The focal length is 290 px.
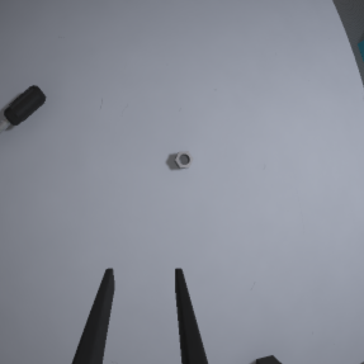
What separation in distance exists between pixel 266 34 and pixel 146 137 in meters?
0.21

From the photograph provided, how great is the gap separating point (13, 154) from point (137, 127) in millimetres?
129

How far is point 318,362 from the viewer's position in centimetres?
31.2

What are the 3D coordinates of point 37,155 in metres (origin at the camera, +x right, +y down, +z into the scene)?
(-0.142, -0.029, 0.257)

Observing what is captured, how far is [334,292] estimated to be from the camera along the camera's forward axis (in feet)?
1.05

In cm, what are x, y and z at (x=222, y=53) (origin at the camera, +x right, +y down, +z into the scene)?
(4.8, -14.9, 30.8)

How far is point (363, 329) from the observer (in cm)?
33.3

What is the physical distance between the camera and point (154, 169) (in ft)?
0.92

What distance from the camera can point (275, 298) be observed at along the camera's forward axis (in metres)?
0.30

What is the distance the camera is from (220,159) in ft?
0.97

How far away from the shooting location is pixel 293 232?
1.020 ft

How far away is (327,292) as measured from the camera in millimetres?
319

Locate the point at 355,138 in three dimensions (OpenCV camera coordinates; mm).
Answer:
(239, -65, 344)

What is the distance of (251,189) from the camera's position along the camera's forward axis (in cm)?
30.2
